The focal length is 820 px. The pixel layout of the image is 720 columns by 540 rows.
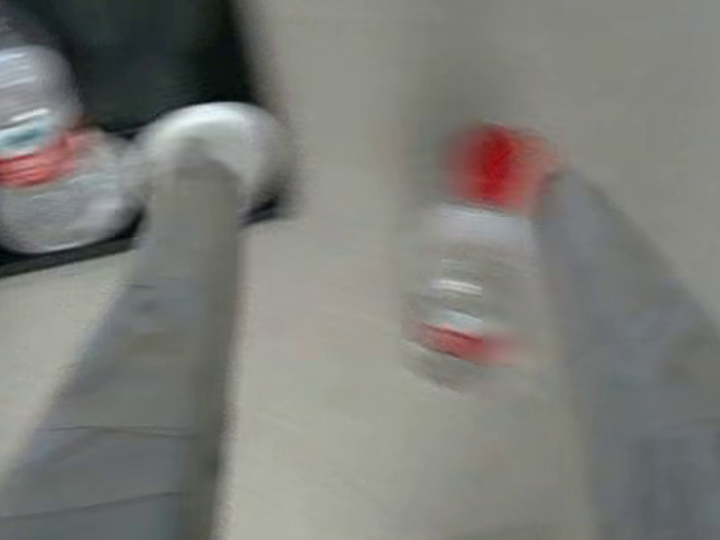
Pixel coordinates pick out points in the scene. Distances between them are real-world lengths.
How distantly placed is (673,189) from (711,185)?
0.087ft

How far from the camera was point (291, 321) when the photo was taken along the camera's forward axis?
0.529m

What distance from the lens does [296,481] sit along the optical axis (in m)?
0.478

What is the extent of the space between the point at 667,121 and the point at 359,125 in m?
0.222

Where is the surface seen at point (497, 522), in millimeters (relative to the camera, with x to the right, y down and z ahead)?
(76, 141, 465)

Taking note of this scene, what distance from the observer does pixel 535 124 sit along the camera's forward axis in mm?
600

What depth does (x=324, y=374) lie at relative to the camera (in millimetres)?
511

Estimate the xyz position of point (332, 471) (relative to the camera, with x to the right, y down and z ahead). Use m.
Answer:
(-0.017, 0.118, 0.481)

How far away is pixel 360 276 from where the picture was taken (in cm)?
54.4

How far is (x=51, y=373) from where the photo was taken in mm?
516

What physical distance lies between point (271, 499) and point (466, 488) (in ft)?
0.368

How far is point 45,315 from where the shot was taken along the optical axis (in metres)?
0.537

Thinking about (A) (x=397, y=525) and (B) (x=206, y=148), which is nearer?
(A) (x=397, y=525)

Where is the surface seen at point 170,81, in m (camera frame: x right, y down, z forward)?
(-0.135, -0.134, 0.572)

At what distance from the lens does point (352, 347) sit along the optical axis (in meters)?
0.519

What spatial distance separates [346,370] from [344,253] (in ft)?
0.278

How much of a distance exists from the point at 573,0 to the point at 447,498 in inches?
16.25

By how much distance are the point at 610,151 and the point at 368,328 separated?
0.220 meters

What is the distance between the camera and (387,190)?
22.68 inches

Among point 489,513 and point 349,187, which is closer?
point 489,513
